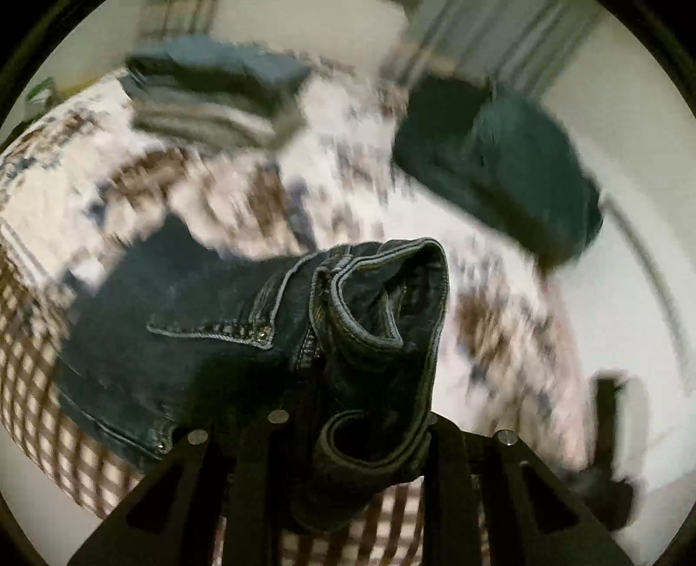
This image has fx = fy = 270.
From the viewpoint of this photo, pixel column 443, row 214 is 53 cm away.
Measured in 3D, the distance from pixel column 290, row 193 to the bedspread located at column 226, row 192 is 10 cm.
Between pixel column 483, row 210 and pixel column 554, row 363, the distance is 38 cm.
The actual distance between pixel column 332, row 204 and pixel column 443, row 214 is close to 26 cm.
